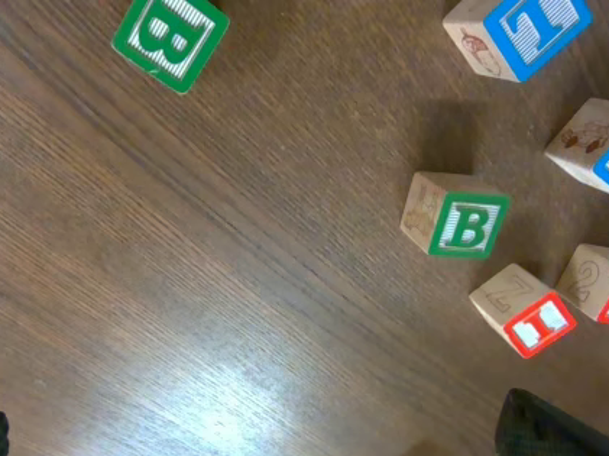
- Does the green-edged cube near (454,207) lie closer than 0.082 metres to the tips of the claw?
- no
